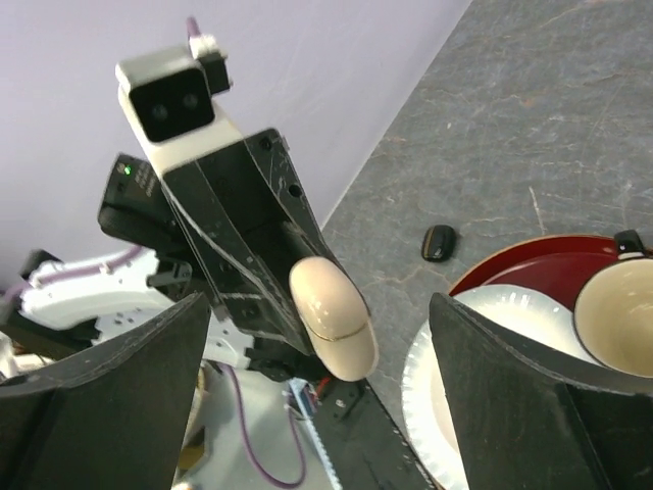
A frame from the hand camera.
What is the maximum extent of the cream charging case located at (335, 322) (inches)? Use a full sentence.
The estimated length of the cream charging case located at (335, 322) is 2 inches.
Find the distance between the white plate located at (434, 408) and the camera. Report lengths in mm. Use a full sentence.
Seen from the camera, the white plate located at (434, 408) lies at a depth of 430 millimeters.
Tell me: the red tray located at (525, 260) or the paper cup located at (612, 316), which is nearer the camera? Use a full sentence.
In the comparison between the red tray located at (525, 260) and the paper cup located at (612, 316), the closer to the camera is the paper cup.
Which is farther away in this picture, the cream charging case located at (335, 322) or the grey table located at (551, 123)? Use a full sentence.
Comparing the cream charging case located at (335, 322) with the grey table located at (551, 123), the object at greater depth is the grey table.
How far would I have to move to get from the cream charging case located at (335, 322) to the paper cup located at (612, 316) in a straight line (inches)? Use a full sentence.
The cream charging case located at (335, 322) and the paper cup located at (612, 316) sit about 12 inches from each other.
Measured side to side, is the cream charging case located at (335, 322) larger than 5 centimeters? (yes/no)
no
